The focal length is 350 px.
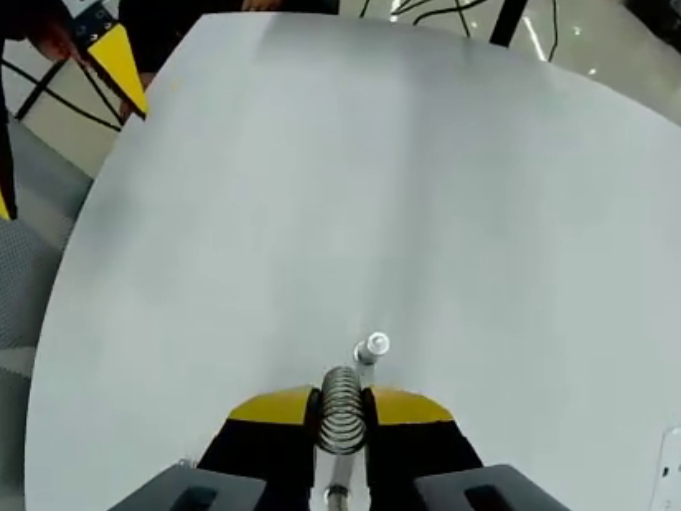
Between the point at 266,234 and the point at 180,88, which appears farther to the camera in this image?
the point at 180,88

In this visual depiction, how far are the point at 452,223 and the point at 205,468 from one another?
9.33 inches

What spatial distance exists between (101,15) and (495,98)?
35.1 cm

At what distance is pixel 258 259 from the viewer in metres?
0.240

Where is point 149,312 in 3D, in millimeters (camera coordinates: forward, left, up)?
(222, 137, -42)

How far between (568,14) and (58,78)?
12.173 ft

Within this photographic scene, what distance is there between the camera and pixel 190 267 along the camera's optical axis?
23.6 centimetres

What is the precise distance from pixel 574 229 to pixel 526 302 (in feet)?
0.304

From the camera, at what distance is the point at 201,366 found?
21.1 centimetres

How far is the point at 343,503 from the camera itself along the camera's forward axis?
168 millimetres

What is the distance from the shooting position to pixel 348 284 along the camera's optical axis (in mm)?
237

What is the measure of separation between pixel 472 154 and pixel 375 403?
253mm

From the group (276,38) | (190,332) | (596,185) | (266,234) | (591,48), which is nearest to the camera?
(190,332)

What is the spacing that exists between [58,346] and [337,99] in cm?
32.6

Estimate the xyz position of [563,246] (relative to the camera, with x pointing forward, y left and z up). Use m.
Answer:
(0.254, -0.190, 0.006)

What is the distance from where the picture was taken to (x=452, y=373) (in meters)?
0.217

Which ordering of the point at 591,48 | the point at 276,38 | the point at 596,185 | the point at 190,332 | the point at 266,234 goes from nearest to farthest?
the point at 190,332, the point at 266,234, the point at 596,185, the point at 276,38, the point at 591,48

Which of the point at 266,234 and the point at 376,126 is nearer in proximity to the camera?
the point at 266,234

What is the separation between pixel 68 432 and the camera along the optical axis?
0.181 meters

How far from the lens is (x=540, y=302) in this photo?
236mm

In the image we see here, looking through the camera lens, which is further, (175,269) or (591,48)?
(591,48)

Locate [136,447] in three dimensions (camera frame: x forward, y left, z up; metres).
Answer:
(0.186, 0.141, -0.136)

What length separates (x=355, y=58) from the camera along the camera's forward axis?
32.4 centimetres
